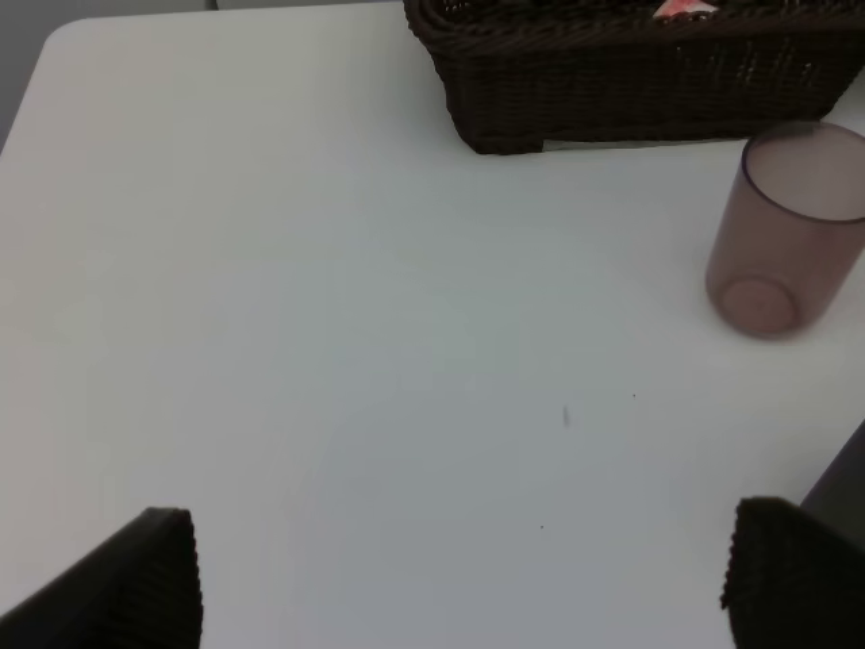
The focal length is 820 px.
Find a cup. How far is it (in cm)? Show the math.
Pixel: (784, 230)
Opposite edges: (759, 338), (828, 123)
Size in the image = sqrt((828 - 759)^2 + (338 - 123)^2) = 226 px
Actual size: about 11.7 cm
Depth = focal length * actual size / size in the image = 820 * 11.7 / 226 = 42.5 cm
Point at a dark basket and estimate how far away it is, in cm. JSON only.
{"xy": [635, 95], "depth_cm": 51.5}
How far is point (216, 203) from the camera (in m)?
0.544
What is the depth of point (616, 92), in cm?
51.3
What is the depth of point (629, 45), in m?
0.477
